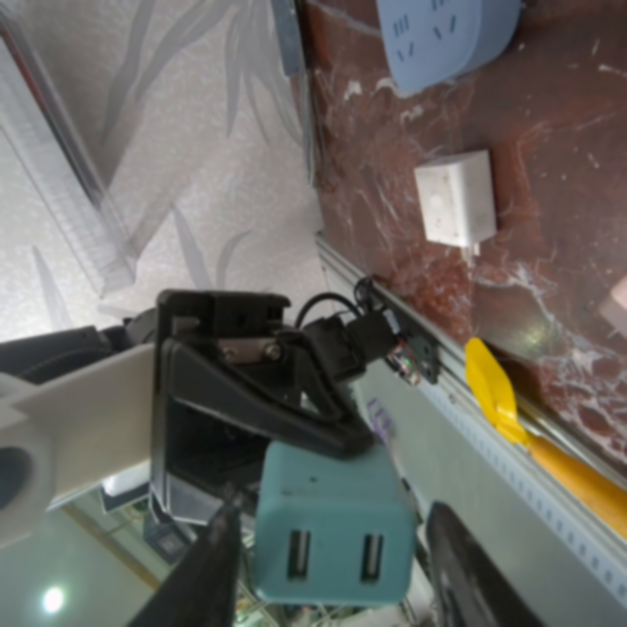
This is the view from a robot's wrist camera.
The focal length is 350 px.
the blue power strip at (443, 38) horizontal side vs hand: Right.
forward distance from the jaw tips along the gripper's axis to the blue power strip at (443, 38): 18.8 centimeters.
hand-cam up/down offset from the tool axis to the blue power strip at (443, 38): 13.1 centimeters up.
